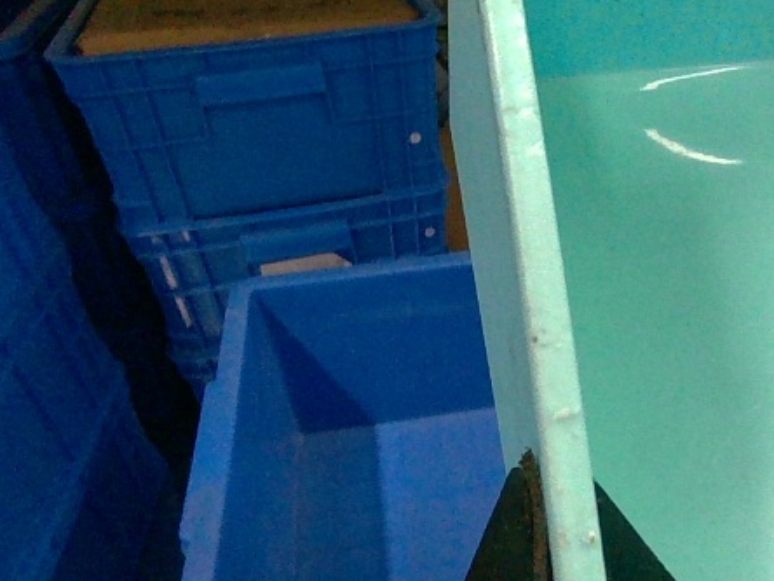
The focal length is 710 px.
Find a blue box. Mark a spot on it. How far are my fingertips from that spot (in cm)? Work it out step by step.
Where the fingertips would meet: pixel (545, 497), depth ≈ 10.0 cm
Blue box: pixel (227, 128), depth ≈ 61.1 cm
Forward = object depth − fingertip depth = 61.1 − 10.0 = 51.1 cm
Right of the fingertips ≈ -22.9 cm
Down from the fingertips ≈ -20.3 cm
Distance = √(forward² + right² + down²) = √(51.1² + (-22.9)² + (-20.3)²) = 59.6 cm
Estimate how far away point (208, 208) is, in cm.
64.9
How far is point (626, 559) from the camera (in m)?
0.076
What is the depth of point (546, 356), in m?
0.072
